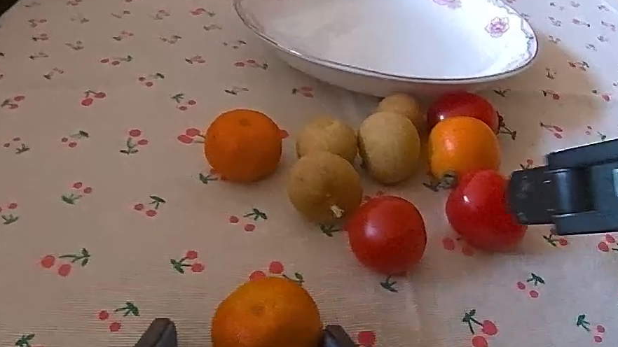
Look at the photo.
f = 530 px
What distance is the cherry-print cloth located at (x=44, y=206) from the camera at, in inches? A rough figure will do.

About 8 in

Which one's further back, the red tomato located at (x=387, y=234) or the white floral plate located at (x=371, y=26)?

The white floral plate

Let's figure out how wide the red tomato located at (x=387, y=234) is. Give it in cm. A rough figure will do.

About 3 cm

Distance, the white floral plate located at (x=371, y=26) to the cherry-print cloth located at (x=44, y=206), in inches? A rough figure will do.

About 9 in

